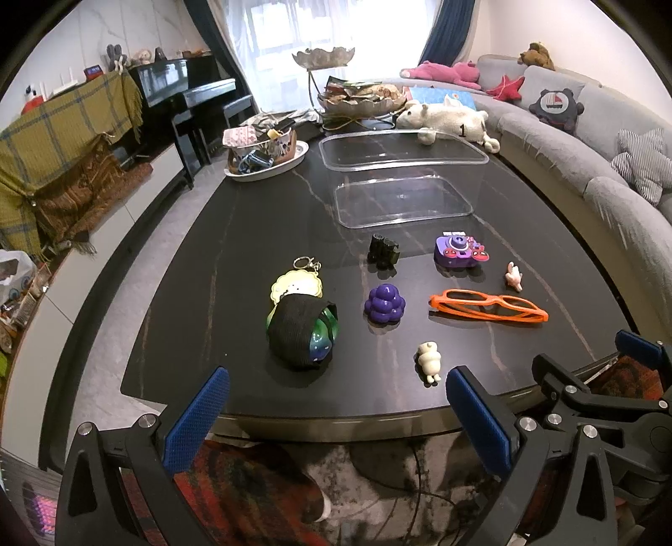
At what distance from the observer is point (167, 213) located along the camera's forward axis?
55.31 inches

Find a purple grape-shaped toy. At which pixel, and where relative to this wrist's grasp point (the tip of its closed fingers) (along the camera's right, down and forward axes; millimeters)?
(384, 303), offset (45, -25, 108)

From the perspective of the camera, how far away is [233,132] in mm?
491

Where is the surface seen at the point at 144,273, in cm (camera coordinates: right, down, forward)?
(-96.3, -9.5, 103.7)

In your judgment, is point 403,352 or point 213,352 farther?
point 213,352

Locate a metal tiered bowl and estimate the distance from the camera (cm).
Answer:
[361,99], 57.8 cm

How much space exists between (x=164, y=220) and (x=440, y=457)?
1.816 m

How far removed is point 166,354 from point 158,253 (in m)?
1.171

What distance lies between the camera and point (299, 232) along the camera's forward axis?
0.362 meters

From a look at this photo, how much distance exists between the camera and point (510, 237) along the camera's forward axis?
0.313 m

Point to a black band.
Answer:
(300, 330)

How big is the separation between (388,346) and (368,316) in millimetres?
38

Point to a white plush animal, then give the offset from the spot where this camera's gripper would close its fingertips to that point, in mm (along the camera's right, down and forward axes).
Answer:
(449, 120), offset (308, -503, 412)

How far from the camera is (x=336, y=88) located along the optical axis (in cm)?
63.1

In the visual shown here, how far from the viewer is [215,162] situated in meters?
1.910

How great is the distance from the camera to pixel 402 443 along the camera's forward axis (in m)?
0.504

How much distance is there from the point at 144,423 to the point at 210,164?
2421 millimetres

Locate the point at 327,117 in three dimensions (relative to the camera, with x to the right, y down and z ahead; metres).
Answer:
(-0.029, -0.569, 0.704)

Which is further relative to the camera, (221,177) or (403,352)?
(221,177)

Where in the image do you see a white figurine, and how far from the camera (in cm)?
[429, 359], 20.5 cm

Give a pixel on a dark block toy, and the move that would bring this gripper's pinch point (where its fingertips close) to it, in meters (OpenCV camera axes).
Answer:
[383,250], offset (0.053, -0.082, 0.159)

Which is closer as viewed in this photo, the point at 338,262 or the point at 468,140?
the point at 338,262

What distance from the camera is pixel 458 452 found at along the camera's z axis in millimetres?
466
